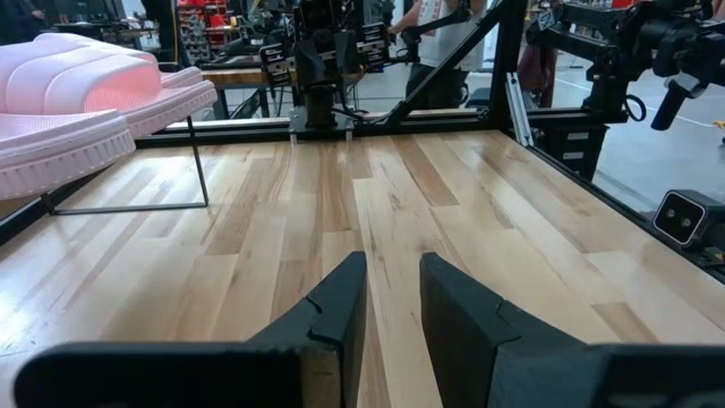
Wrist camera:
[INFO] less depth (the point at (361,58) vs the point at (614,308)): point at (614,308)
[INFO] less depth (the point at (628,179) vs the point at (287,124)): point at (287,124)
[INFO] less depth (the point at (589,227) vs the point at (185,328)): point at (185,328)
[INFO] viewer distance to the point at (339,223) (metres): 0.449
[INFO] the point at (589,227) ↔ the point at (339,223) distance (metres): 0.295
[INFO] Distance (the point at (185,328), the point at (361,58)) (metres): 0.417
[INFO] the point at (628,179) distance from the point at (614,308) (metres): 3.086
